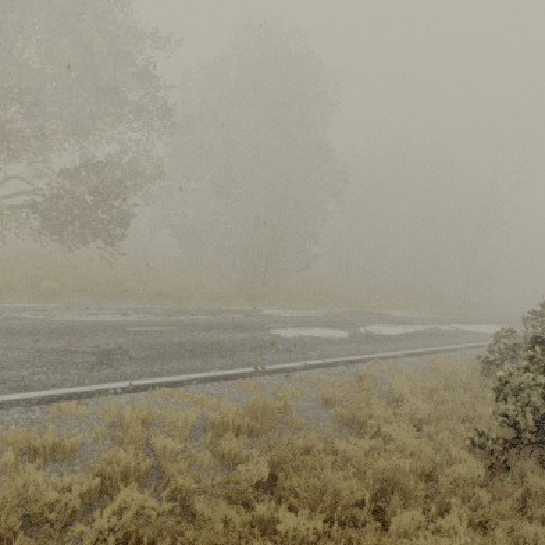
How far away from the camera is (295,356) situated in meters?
12.8

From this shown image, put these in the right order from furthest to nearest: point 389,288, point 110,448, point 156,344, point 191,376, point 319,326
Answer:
point 389,288 > point 319,326 > point 156,344 > point 191,376 > point 110,448

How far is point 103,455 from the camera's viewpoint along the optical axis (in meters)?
6.35

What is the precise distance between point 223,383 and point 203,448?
9.96 feet

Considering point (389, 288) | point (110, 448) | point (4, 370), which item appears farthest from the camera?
point (389, 288)

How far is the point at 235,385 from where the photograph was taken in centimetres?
1022

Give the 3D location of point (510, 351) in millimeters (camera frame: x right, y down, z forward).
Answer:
(6781, 2228, 12041)

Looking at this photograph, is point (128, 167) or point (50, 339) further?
point (128, 167)

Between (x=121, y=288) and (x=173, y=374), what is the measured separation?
10463mm

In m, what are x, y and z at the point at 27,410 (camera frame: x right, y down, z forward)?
(-3.96, 2.26, 7.66)

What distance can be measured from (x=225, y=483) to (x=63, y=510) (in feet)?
7.19

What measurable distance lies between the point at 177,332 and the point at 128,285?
9.52m

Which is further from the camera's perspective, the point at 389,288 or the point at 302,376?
the point at 389,288

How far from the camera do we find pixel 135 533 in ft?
16.7

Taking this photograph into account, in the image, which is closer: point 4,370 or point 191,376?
point 4,370

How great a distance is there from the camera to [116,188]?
776 inches

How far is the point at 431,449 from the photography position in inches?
303

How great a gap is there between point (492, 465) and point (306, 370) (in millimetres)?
5789

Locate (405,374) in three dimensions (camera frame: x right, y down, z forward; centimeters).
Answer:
(408, 311, 1324)

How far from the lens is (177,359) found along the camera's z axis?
35.9ft

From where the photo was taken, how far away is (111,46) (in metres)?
19.7
